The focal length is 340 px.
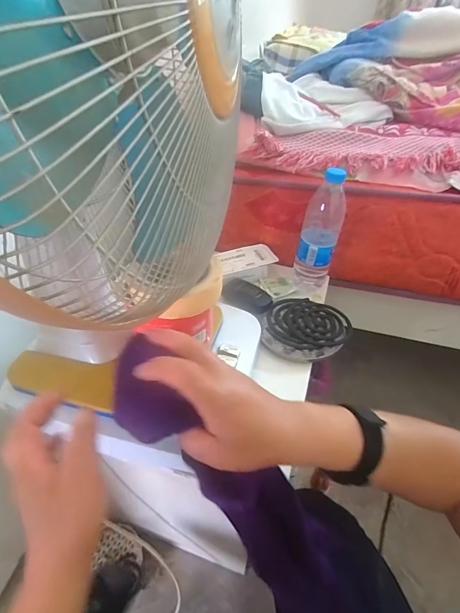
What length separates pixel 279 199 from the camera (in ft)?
2.180

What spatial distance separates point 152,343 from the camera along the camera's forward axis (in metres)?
0.290

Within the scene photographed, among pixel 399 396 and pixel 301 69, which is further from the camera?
pixel 399 396

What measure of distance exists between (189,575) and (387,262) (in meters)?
0.748

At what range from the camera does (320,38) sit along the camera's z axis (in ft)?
4.005

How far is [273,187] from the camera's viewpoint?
65.7 centimetres

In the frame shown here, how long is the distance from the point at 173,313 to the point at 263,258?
14.48 inches

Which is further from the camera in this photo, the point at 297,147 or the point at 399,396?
the point at 399,396

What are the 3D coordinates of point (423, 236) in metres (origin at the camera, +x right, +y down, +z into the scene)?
(0.359, -0.130, 0.635)

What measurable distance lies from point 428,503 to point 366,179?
1.722ft

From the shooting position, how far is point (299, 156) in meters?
0.658

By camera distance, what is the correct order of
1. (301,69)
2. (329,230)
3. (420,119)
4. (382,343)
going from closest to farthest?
(329,230), (420,119), (301,69), (382,343)

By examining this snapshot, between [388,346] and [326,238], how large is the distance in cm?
66.3

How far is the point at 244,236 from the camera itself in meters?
0.730

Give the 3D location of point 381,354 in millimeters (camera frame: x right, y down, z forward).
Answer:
(505, 162, 1144)

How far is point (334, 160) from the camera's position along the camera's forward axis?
64.0 cm

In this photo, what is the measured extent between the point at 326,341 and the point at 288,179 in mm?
316

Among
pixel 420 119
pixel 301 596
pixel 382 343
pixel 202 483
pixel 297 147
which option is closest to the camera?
pixel 202 483

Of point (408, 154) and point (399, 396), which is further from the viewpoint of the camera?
point (399, 396)

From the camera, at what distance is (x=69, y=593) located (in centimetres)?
24.0

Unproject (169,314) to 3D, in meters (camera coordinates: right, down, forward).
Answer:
(-0.061, 0.008, 0.347)

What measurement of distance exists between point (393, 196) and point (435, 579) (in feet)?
2.429

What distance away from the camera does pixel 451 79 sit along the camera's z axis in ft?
2.827
